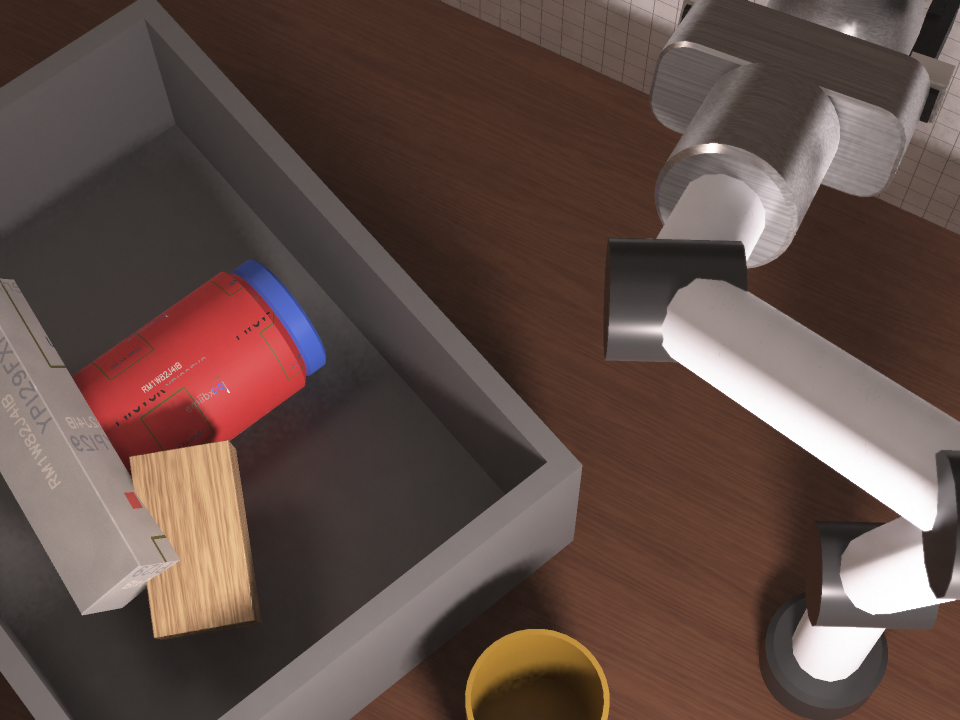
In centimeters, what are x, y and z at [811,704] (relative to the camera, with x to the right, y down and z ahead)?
(18.3, 19.0, 98.2)

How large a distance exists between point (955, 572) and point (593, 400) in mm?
503

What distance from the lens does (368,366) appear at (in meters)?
1.102

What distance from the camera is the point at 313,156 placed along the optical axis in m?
1.171

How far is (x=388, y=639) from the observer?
3.095 feet

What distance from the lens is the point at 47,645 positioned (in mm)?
1029

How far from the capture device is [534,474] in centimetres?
94.6

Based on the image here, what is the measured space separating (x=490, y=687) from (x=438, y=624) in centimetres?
4.8

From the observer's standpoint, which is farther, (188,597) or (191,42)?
(191,42)

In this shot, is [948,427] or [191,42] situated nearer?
[948,427]

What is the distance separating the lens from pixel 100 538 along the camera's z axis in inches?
36.85

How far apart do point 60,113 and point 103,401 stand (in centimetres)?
19.8

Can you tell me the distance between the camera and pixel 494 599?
1033mm

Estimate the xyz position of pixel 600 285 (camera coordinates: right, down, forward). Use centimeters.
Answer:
(7.6, -4.7, 112.9)

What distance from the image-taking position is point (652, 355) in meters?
0.748

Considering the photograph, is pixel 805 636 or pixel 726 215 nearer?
pixel 726 215

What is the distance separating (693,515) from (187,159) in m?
0.403
